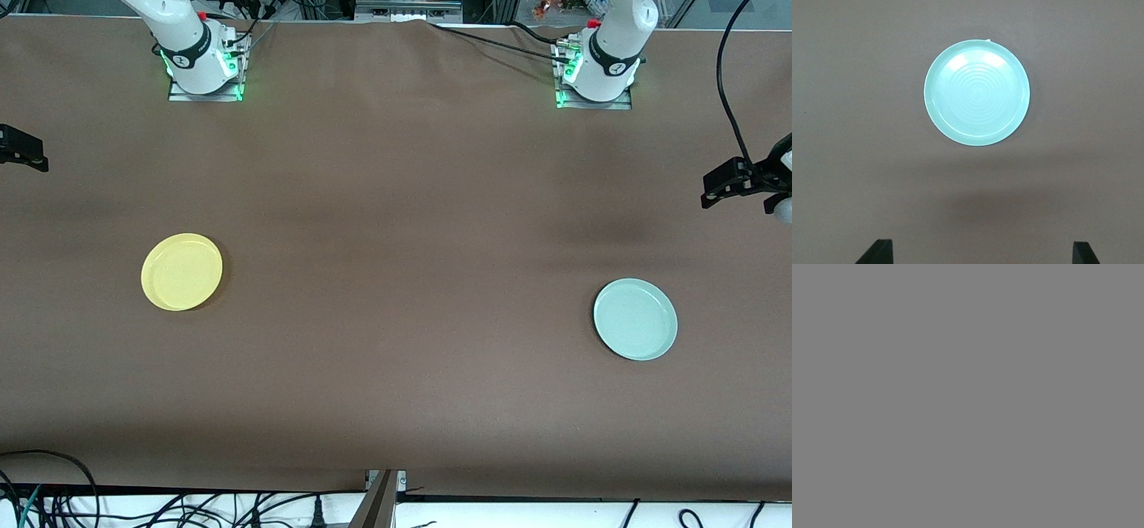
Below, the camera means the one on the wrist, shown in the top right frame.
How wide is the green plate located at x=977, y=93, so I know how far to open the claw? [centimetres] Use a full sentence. Edge to edge, the green plate located at x=977, y=93 spans 18.6 centimetres.
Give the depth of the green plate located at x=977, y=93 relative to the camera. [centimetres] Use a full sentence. From where the picture was taken, the green plate located at x=977, y=93 is about 54.1 centimetres away.
